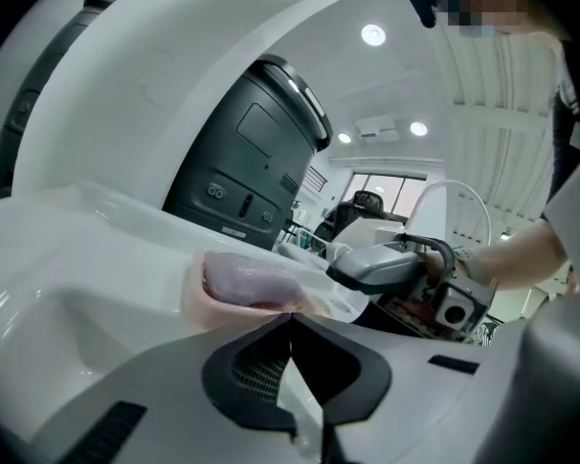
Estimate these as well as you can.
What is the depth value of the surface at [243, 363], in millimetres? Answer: 58
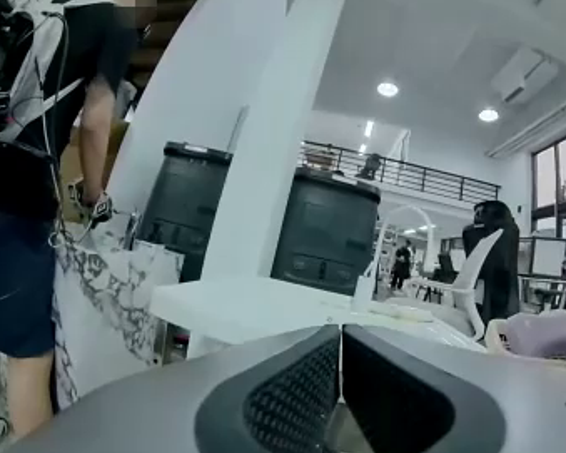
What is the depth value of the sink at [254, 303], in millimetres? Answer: 638
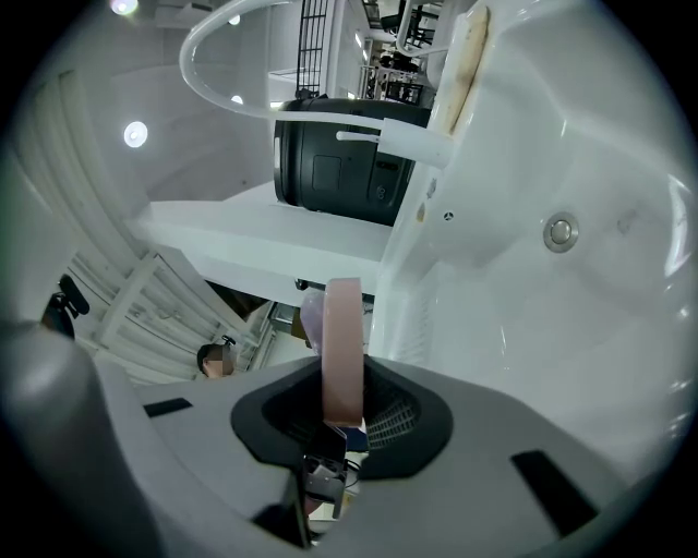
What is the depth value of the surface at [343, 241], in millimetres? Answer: 617
